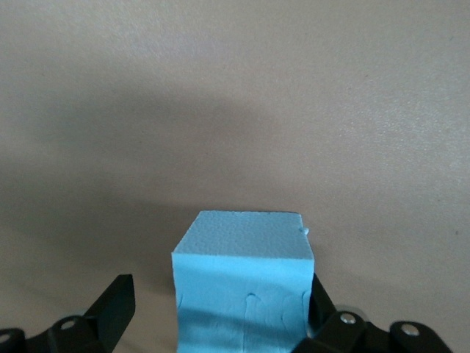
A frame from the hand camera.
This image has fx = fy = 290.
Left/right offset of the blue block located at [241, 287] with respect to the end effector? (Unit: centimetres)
Right by 1.2 centimetres.
